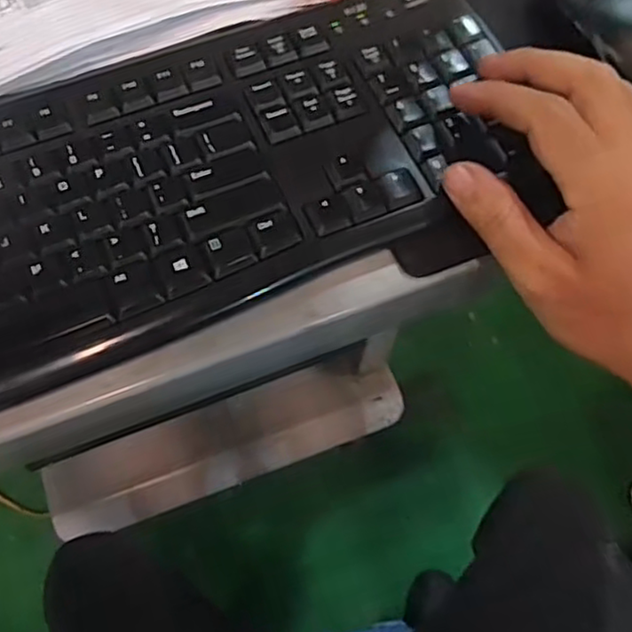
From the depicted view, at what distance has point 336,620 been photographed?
4.553 feet

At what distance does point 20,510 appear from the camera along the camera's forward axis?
125.2 centimetres

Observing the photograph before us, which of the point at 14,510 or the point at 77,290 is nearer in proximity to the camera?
the point at 77,290

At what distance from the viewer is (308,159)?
33.0 centimetres

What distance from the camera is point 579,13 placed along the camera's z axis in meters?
0.375

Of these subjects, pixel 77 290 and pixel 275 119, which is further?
pixel 275 119

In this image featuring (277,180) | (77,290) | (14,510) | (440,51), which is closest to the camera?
(77,290)

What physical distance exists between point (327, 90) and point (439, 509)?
4.103 ft

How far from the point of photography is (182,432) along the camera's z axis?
118.8 cm

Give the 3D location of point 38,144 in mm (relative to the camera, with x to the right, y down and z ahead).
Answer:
(-139, -86, 313)

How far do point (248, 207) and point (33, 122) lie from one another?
11.9cm

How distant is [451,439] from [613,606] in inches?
29.11

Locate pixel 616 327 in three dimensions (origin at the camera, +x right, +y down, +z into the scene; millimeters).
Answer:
(128, 3, 313)

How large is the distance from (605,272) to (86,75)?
10.46 inches

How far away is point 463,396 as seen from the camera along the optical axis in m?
1.439

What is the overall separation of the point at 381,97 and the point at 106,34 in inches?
5.90

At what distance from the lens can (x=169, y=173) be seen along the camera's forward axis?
0.316 metres

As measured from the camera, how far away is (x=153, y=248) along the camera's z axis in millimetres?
301

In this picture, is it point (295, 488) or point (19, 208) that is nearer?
point (19, 208)

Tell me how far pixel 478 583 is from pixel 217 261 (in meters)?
0.525

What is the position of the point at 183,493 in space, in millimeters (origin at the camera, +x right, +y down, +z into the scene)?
(-238, 306, 1182)

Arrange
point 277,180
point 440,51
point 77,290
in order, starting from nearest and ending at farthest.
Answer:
point 77,290 → point 277,180 → point 440,51

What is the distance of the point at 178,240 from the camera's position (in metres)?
0.304
